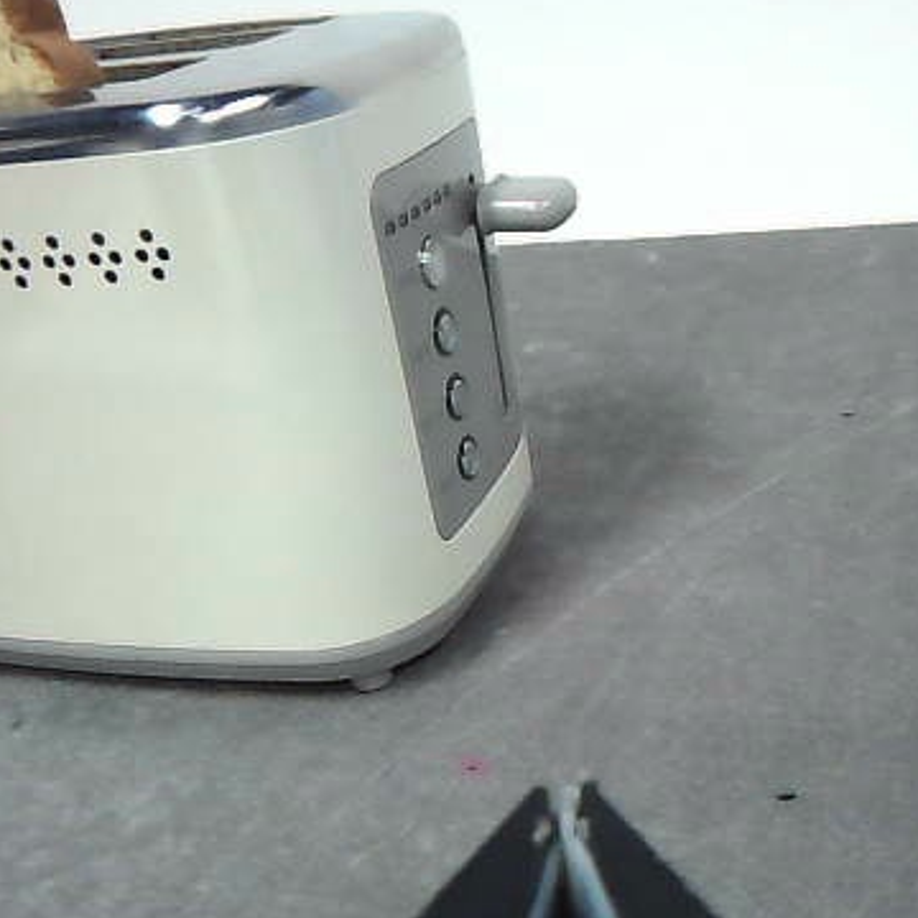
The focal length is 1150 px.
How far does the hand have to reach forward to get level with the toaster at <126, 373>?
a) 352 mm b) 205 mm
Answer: b
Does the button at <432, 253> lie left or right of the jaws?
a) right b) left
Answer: b
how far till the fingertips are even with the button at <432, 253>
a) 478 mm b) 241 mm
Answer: b
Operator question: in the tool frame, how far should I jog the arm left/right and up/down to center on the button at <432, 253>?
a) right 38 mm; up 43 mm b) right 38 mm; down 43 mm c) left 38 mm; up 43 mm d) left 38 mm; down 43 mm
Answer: c
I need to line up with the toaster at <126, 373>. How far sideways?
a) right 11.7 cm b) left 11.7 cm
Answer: b
